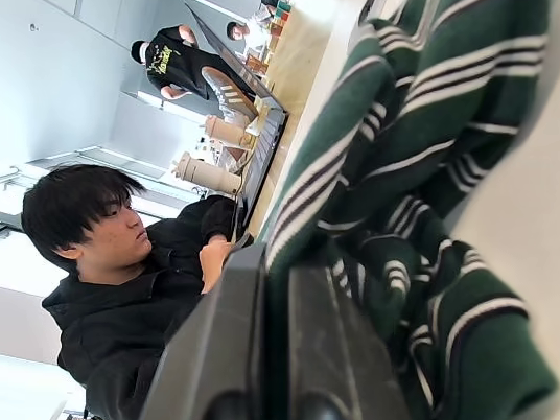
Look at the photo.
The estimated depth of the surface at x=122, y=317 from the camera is 681 millimetres.
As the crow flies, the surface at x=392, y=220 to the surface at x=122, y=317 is 736 millimetres.
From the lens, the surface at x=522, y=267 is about 98 millimetres away.
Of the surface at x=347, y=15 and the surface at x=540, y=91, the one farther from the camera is the surface at x=347, y=15.
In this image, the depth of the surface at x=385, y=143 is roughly 110 millimetres.
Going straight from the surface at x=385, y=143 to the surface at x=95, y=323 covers 762 millimetres.
